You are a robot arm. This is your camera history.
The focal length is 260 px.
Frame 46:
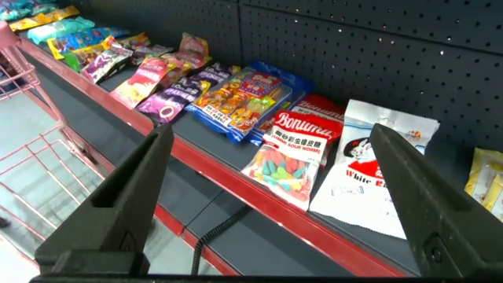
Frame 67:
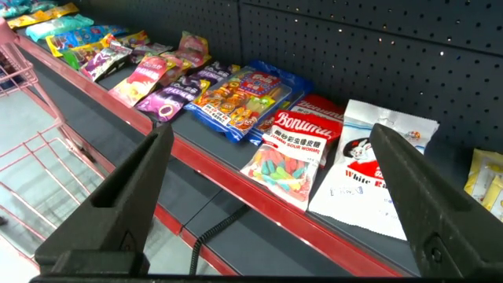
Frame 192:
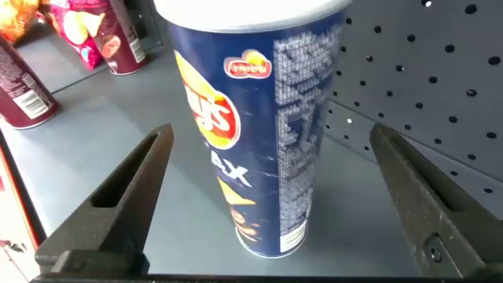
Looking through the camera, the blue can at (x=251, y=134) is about 10.3 cm away.
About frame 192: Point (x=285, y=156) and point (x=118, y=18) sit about 38.7 cm from each other.
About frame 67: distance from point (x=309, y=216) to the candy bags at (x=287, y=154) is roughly 11.1 cm
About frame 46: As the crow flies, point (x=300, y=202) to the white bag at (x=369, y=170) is 12.0 cm.
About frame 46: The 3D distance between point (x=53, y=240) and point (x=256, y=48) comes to 64.8 cm.
